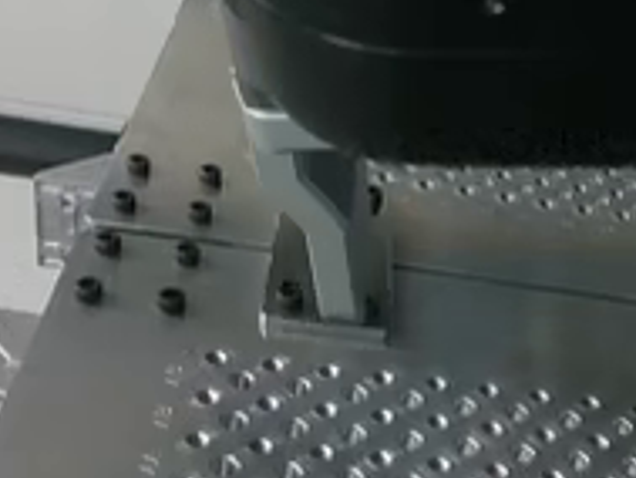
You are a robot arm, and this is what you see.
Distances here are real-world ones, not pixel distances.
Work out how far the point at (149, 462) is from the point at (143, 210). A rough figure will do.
I get 139 mm.
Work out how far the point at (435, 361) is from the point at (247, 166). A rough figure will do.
I get 147 mm.
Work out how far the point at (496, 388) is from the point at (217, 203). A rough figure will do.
I get 152 mm.
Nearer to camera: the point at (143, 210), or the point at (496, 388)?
The point at (496, 388) is in front.
